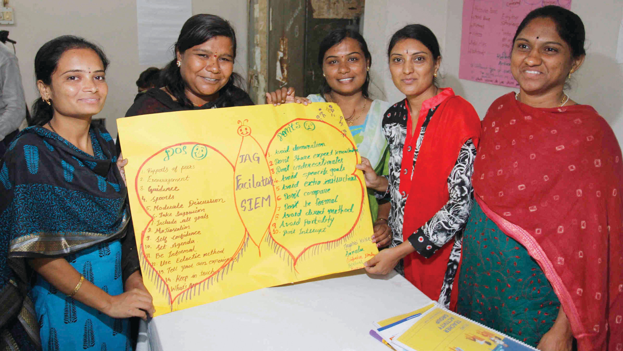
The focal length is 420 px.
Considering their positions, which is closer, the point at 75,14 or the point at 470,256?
the point at 470,256

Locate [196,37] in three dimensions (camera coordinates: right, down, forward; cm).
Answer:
(-44, -52, 159)

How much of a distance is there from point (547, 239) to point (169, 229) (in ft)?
3.73

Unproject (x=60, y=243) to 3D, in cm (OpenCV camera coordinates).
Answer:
(-71, 19, 119)

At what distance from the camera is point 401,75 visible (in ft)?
5.16

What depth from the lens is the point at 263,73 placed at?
4.46 m

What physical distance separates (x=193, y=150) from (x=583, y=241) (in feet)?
3.93

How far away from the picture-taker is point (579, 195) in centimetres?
125

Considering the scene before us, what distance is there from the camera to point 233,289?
1334 mm

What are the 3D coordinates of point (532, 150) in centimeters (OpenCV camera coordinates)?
(70, -8, 134)

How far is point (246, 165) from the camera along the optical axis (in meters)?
1.35

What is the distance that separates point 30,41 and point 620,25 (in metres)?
4.54

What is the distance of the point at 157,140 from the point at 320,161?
53cm

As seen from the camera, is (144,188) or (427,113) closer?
(144,188)

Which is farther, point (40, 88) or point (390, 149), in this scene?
point (390, 149)

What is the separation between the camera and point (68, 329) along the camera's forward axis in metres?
1.31

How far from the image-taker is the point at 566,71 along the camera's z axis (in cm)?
132

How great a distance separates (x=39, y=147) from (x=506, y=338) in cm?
140

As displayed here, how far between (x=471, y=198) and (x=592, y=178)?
14.9 inches

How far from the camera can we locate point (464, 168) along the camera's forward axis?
1.47 metres

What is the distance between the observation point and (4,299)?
1229 millimetres

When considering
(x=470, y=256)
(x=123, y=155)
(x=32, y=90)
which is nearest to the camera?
(x=123, y=155)

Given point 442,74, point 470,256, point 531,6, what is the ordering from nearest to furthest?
1. point 470,256
2. point 531,6
3. point 442,74
